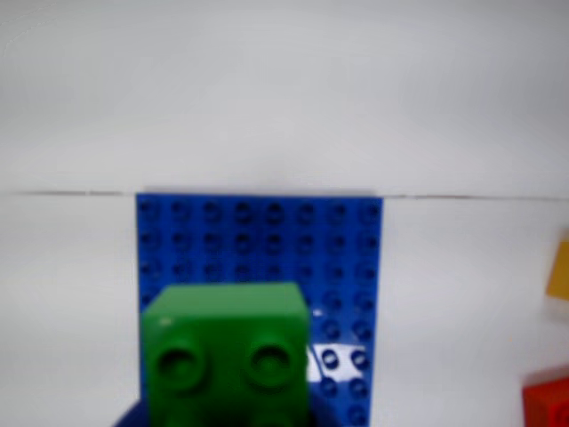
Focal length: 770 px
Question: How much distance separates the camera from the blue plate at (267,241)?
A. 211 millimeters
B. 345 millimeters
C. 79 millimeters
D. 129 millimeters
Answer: B

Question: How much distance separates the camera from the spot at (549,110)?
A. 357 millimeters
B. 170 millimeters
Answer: A

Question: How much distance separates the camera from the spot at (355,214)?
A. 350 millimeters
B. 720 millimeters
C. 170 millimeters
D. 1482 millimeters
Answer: A

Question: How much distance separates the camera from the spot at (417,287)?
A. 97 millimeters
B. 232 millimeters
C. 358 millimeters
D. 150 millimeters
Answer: C

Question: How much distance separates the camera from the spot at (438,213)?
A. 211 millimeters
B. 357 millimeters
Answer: B

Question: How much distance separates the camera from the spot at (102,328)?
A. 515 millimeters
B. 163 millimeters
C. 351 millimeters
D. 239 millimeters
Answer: C

